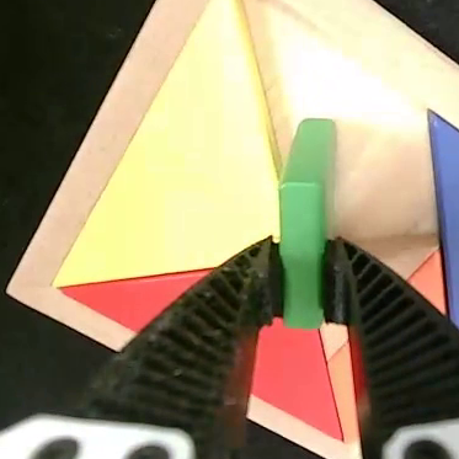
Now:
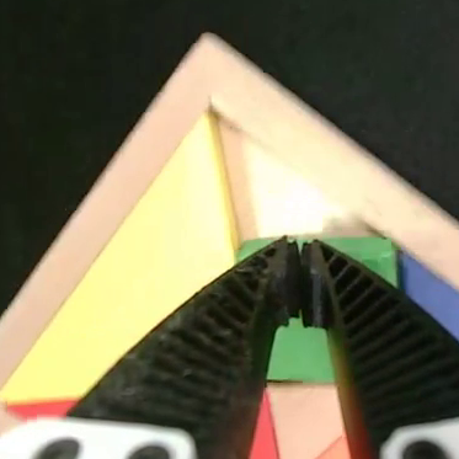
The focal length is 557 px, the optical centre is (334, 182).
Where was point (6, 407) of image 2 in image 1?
[62, 292]
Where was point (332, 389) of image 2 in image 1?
hidden
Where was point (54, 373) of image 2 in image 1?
[106, 256]
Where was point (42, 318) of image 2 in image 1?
[88, 202]
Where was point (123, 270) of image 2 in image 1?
[160, 151]
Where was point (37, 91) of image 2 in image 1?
out of view
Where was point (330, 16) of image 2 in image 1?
out of view
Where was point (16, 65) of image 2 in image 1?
out of view
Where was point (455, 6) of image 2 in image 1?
out of view
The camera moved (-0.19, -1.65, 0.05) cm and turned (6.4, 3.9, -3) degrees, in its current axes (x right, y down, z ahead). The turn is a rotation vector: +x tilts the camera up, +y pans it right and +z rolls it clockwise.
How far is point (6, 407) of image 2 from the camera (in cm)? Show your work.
In image 1: (62, 292)
Lens distortion: small
With the camera's turn undone = (62, 292) rotated by (-6.4, -3.9, 3) degrees = (-3, 347)
Shift in y = 347 − 407 = -60 px
Pixels from centre = 347 − 182 = 165 px
Depth = (focal length × move down − pixels from centre × move ahead) / shift = (557 × (-1.65) − 165 × 0.05) / (-60) = (-919.05 − 8.25) / (-60) = -927.3 / (-60) = 15.5 cm
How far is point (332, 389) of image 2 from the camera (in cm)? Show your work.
In image 1: hidden, so can't triangulate
Estimated depth ≈ 14.8 cm
